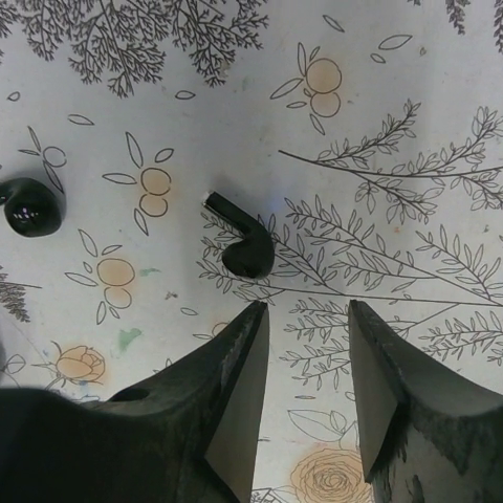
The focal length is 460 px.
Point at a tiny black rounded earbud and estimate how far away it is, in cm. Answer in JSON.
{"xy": [23, 194], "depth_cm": 13.4}
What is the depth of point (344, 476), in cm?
19.7
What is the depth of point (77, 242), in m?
0.15
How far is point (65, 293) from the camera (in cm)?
15.9
